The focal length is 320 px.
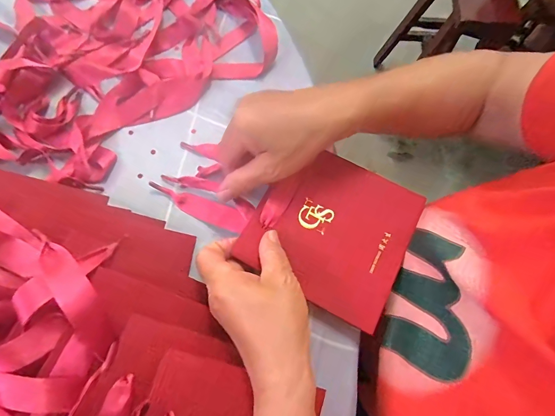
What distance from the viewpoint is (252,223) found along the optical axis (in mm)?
288

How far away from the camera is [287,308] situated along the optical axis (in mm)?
229

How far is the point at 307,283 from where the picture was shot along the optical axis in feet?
0.93

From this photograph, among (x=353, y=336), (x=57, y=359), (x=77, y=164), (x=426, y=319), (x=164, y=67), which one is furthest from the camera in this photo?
(x=164, y=67)

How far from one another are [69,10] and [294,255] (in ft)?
1.34

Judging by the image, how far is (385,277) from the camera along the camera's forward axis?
0.29m

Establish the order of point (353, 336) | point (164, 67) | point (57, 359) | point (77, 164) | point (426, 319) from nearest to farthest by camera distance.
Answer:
point (57, 359) < point (426, 319) < point (353, 336) < point (77, 164) < point (164, 67)

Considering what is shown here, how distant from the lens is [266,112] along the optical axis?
0.26m

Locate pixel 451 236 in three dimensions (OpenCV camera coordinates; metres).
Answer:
(0.142, 0.023, 0.265)

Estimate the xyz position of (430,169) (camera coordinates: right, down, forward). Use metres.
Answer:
(0.247, -0.062, 0.524)

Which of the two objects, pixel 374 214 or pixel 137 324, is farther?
pixel 374 214

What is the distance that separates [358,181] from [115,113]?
263 millimetres

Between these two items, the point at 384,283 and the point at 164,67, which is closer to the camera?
the point at 384,283

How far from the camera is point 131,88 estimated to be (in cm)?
35.0

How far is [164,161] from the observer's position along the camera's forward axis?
0.34 meters

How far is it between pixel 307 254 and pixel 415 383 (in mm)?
129

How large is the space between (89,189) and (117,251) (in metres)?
0.10

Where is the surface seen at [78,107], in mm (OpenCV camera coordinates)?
(-217, -110, 355)

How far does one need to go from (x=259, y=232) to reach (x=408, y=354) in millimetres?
158

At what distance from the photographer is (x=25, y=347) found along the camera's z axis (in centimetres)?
20.3

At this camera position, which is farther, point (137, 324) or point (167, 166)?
point (167, 166)

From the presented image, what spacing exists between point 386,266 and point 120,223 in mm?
234

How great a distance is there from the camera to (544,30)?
3.471 ft
